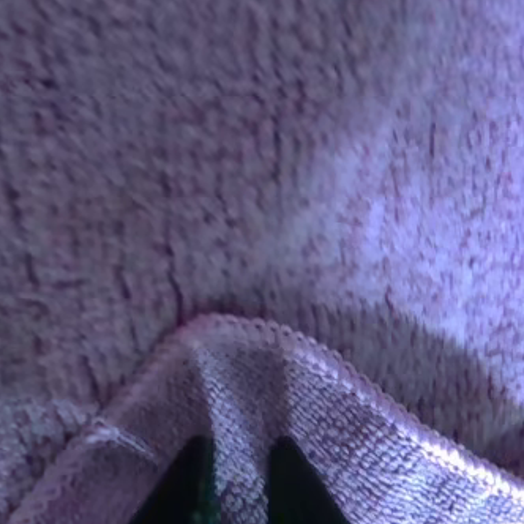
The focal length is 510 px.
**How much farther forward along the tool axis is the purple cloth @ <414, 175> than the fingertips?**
About 18 mm along the axis.

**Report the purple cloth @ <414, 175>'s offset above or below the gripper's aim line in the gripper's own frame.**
Go 49 mm up.

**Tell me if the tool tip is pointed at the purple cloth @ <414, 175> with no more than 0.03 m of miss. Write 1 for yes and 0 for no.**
0

